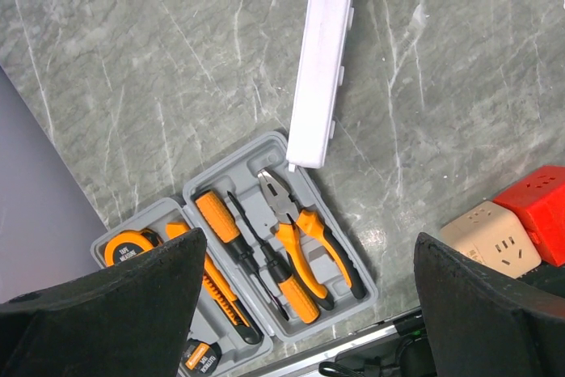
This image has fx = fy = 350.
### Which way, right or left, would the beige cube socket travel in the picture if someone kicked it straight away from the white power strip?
right

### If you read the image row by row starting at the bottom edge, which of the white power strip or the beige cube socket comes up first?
the beige cube socket

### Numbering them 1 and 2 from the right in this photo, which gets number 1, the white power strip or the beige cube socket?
the beige cube socket

